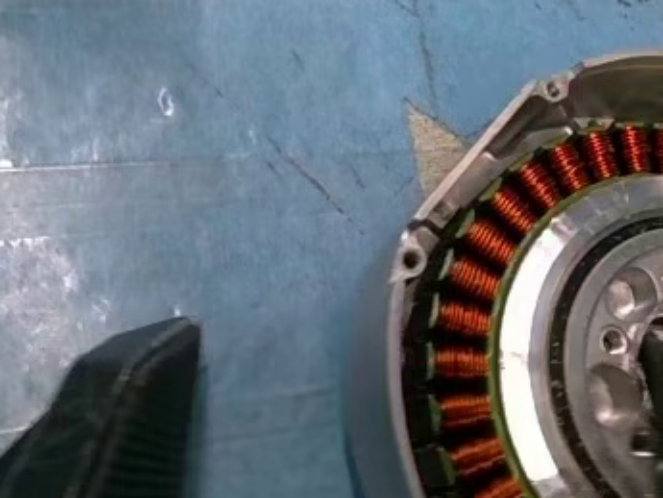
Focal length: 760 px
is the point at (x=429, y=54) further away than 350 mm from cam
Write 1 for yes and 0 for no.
0
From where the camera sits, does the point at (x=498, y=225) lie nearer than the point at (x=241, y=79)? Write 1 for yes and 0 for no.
1
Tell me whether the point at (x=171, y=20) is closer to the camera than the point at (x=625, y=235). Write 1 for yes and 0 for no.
0
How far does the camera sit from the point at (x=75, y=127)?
121 mm.
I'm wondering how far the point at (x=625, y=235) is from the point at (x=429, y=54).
58 mm.
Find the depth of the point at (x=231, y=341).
117 mm.
